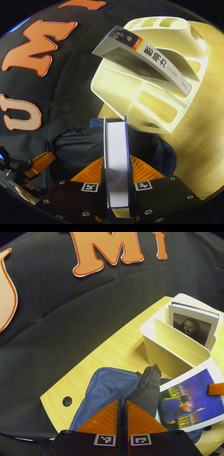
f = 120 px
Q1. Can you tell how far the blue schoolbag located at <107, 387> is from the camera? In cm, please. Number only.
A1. 34.2

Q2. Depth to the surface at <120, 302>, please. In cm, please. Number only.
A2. 53.0

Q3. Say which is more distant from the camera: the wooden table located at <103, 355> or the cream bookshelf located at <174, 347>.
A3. wooden table

